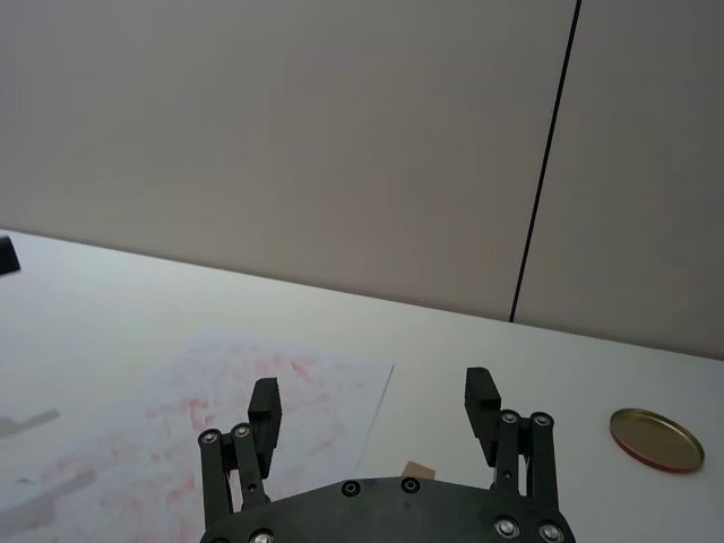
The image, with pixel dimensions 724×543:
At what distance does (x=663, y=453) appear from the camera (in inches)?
13.77

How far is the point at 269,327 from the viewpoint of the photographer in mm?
490

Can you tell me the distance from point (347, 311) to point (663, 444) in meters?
0.328

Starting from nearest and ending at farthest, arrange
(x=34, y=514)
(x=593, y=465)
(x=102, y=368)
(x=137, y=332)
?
(x=34, y=514), (x=593, y=465), (x=102, y=368), (x=137, y=332)

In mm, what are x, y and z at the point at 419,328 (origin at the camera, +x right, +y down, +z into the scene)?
(67, 65, 509)

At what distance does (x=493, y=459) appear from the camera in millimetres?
143

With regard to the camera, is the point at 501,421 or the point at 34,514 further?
the point at 34,514

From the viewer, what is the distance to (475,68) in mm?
442

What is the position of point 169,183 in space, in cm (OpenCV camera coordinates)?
(-25.7, -11.8, 59.6)

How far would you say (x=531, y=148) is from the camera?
0.458 meters

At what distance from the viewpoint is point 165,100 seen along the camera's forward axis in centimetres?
54.9

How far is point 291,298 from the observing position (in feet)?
1.823

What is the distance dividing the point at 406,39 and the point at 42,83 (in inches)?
19.25

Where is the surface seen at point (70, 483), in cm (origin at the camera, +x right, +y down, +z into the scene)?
(-19.0, 13.9, 29.0)

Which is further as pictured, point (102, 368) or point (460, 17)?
point (460, 17)

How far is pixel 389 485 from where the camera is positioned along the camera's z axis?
10.2 cm

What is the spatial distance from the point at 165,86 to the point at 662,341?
0.657 metres

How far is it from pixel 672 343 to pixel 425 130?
366 millimetres

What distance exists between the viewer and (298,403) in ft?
1.250

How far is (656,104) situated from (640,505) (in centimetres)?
34.6

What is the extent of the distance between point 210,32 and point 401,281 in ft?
1.193

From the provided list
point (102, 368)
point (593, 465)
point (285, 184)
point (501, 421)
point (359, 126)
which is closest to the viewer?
point (501, 421)

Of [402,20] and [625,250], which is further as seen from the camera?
[625,250]
